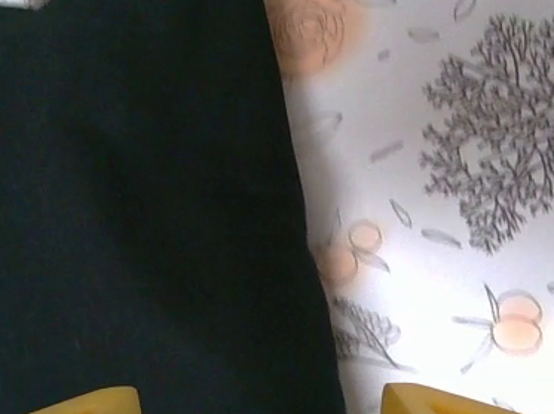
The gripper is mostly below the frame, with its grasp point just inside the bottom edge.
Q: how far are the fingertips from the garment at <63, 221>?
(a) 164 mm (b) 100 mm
b

